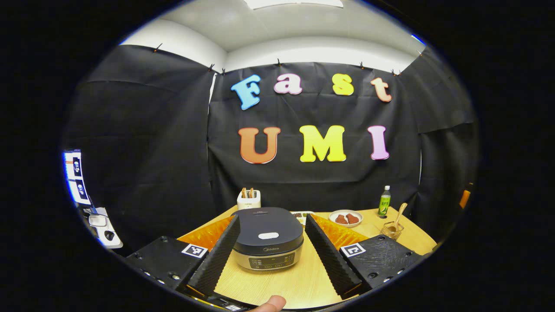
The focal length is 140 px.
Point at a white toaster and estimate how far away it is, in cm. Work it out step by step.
Location: (249, 199)
Opposite edges: (236, 200), (261, 197)
Span in pixels = sqrt((261 - 236)^2 + (200 - 197)^2) = 25 px
True span ≈ 12.5 cm
Depth = focal length * true span / span in pixels = 140 * 12.5 / 25 = 70.0 cm
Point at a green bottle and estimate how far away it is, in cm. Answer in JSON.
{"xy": [384, 201], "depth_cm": 56.9}
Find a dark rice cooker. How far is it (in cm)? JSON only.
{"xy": [267, 242], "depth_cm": 25.3}
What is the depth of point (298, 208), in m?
0.97
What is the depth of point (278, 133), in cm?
101.6
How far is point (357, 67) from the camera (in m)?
0.85
